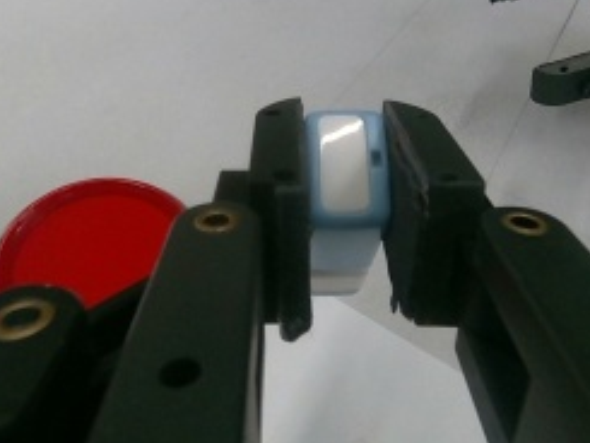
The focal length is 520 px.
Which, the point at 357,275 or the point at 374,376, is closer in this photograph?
the point at 357,275

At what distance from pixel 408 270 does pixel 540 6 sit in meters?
0.37

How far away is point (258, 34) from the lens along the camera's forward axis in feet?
1.01

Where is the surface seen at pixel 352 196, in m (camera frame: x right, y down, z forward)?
(0.011, -0.005, 0.102)

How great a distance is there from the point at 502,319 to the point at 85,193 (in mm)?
184

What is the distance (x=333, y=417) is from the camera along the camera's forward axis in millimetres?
194

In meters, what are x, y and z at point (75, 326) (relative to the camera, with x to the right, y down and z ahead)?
(-0.026, 0.012, 0.062)

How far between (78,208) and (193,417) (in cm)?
18.1

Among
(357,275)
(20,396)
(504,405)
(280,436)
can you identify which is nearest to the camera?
(20,396)

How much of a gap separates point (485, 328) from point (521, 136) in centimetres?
24.5

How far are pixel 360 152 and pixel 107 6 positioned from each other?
0.26 metres

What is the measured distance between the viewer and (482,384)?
0.08 metres

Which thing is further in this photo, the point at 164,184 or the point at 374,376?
the point at 164,184

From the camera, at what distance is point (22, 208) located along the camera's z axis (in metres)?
0.22

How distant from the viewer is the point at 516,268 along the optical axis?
6.9cm

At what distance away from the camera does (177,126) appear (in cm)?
26.0

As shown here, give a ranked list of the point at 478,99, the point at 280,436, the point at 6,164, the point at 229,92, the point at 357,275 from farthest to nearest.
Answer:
the point at 478,99, the point at 229,92, the point at 6,164, the point at 280,436, the point at 357,275

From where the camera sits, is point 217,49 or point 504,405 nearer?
point 504,405

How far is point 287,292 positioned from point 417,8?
1.040 feet

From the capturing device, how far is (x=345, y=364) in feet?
0.68

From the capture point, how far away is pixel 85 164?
23.9cm

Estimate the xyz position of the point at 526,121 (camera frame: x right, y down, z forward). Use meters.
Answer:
(0.137, -0.059, 0.303)

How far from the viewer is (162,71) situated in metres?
0.28
